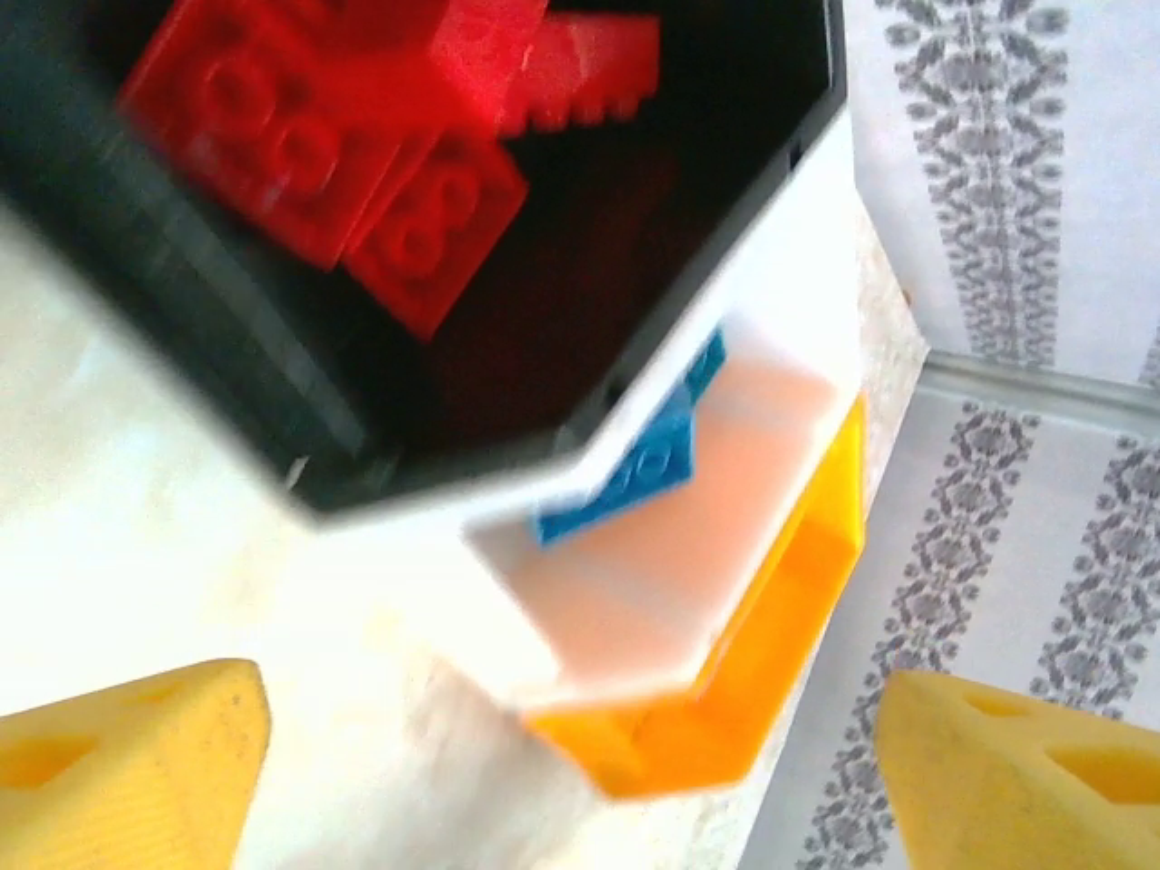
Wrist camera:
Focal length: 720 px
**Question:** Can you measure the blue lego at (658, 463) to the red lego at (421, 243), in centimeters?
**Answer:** 12.1

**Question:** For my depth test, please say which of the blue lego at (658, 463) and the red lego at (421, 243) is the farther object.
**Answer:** blue lego

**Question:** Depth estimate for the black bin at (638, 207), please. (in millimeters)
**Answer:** 187

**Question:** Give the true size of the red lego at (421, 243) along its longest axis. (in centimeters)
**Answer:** 4.7

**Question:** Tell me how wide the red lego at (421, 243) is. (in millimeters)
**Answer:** 28

